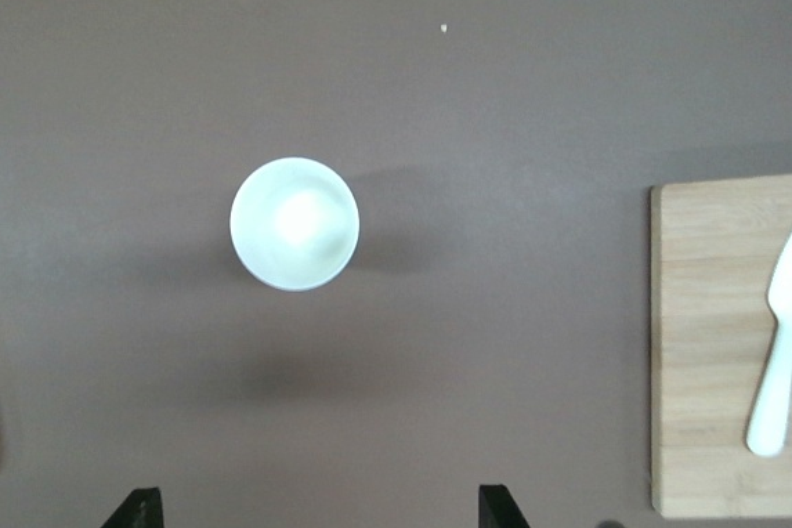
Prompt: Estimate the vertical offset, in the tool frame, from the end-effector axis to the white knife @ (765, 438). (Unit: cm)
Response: 6.0 cm down.

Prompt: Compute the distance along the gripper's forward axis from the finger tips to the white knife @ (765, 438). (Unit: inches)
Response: Roughly 7.7 in.

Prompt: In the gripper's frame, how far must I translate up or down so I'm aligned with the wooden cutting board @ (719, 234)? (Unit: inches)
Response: 3.2 in up.

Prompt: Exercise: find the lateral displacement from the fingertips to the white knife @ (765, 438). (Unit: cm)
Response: 29.6 cm to the right.

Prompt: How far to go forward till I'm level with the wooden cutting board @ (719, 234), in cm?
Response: Roughly 20.0 cm.

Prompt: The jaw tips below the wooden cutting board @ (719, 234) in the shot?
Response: Yes.

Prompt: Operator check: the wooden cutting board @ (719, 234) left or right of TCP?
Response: Right.

